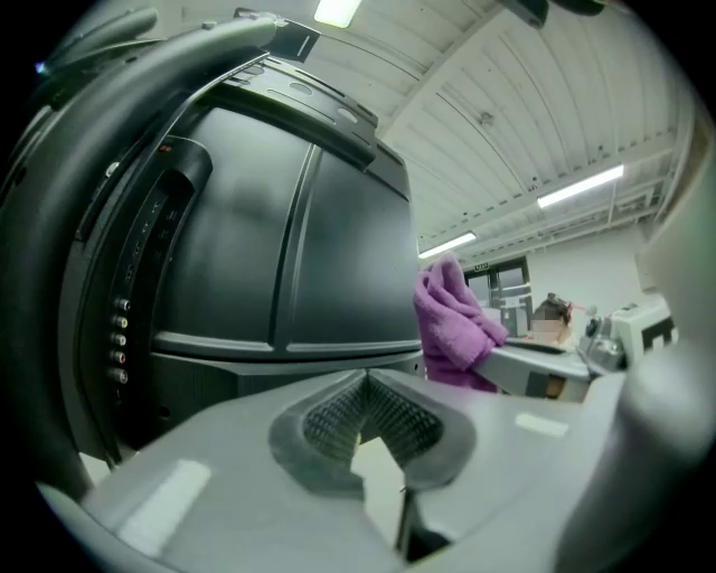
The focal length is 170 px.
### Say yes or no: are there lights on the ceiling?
Yes

### Tell me the distance from the viewpoint to pixel 351,158. (in millimetres)
175 millimeters

### How much more distant from the viewpoint is the spot @ 280,259 than the cloth @ 448,318, in millimetres?
50 millimeters

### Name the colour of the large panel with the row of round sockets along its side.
Black

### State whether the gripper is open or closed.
Closed, or nearly so

